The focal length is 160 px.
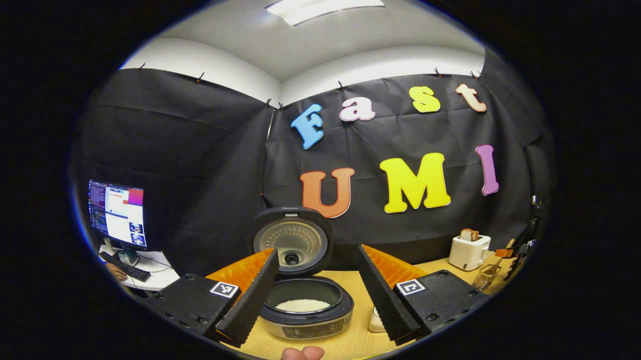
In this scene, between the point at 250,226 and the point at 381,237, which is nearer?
the point at 250,226

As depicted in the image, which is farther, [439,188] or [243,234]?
[243,234]

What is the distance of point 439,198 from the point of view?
58.8 centimetres

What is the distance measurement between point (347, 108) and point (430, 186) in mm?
736

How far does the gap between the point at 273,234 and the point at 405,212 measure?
0.605 m

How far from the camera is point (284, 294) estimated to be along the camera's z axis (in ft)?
1.087

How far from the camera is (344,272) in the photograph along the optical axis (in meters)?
0.697

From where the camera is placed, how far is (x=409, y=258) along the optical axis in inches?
24.03

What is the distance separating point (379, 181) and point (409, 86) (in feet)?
2.476

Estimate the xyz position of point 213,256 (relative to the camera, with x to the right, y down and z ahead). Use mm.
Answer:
(-614, 493, 674)

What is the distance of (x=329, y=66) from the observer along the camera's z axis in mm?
1604

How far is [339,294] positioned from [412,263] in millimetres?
560

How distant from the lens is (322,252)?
0.407 meters

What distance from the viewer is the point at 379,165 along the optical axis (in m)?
0.774

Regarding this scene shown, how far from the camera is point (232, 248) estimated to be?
0.782 m

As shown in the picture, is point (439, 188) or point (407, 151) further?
point (407, 151)

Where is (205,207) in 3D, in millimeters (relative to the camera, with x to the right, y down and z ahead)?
(-641, 168, 719)
